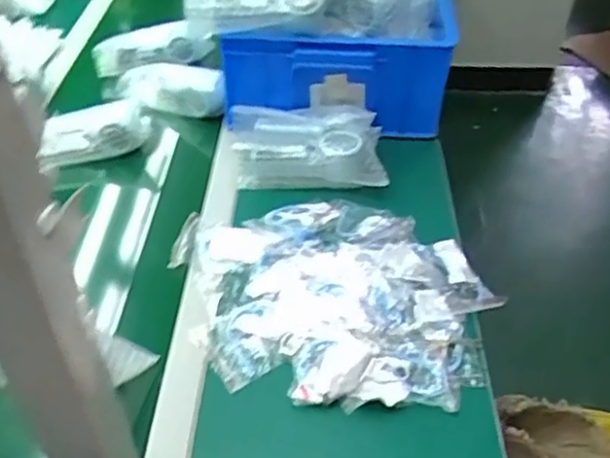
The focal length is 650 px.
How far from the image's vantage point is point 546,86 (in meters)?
2.341

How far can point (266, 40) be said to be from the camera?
0.908m

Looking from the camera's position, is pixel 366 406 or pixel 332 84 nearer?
pixel 366 406

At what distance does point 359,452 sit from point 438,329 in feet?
0.517

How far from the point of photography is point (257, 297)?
742 mm

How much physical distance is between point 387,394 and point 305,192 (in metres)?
0.350

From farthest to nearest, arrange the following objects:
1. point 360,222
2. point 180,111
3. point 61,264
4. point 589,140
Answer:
point 589,140, point 180,111, point 360,222, point 61,264

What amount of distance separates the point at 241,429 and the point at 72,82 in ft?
2.499

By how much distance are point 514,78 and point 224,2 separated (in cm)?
170.5

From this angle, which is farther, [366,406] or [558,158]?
[558,158]

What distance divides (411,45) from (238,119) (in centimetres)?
27.1

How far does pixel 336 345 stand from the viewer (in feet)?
2.260

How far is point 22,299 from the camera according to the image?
0.940 feet

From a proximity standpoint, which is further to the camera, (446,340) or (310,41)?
(310,41)

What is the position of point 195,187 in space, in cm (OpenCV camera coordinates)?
(-18.7, -7.1, 110.3)

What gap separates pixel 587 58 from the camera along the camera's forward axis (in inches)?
101.28

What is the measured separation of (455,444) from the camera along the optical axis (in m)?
0.655

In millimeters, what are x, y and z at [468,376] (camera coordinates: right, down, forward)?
(171, 155, 683)

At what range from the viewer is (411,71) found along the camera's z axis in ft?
3.113

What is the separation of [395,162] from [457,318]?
14.86 inches

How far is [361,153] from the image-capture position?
0.878m

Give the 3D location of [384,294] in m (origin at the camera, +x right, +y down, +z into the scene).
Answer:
(0.090, 0.073, 0.733)

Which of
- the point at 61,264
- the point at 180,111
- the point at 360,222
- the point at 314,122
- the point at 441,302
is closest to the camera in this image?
the point at 61,264
